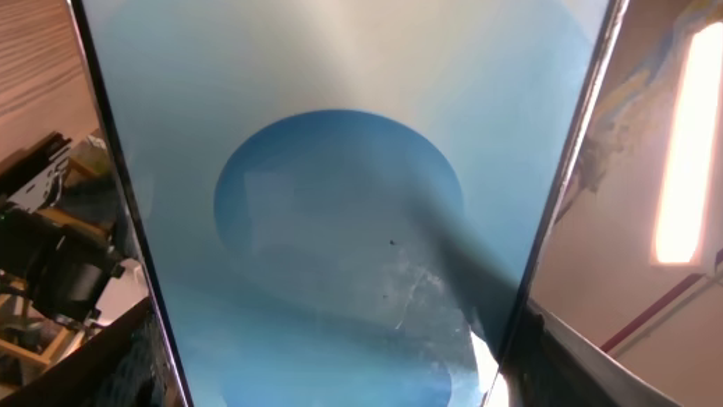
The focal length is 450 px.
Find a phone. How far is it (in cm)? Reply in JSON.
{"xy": [346, 53], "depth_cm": 6.1}
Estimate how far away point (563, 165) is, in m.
0.07
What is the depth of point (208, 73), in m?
0.06
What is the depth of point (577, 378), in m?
0.06
